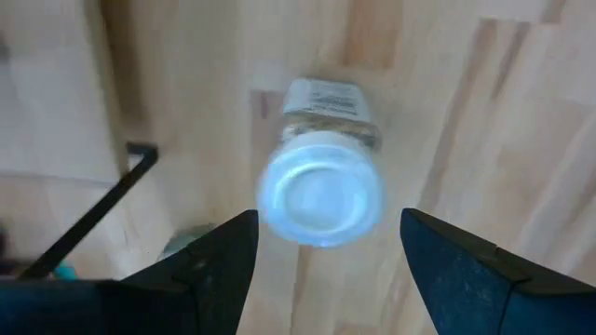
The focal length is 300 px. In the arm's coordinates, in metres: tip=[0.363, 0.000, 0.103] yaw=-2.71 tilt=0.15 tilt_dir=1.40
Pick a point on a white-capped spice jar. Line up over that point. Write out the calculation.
White-capped spice jar: at (320, 197)
Going straight down, the gripper lands at: (328, 221)
Offset right in the picture ≈ -0.003 m
Offset up in the picture ≈ 0.009 m
Picture right, in the arm's axes = (cos(yaw), sin(yaw)) = (cos(-2.71), sin(-2.71)) = (-0.908, -0.418)
Picture up, in the arm's axes = (-sin(yaw), cos(yaw)) = (0.418, -0.908)
Move = offset right × picture right + offset up × picture up = -0.003 × (-0.908, -0.418) + 0.009 × (0.418, -0.908) = (0.006, -0.007) m
Target = tip + move = (0.363, 0.000) + (0.006, -0.007) = (0.369, -0.007) m
Distance to move = √(0.006² + (-0.007)²) = 0.009 m
Lined up before the move (within 0.02 m)? 0.009 < 0.02, so yes
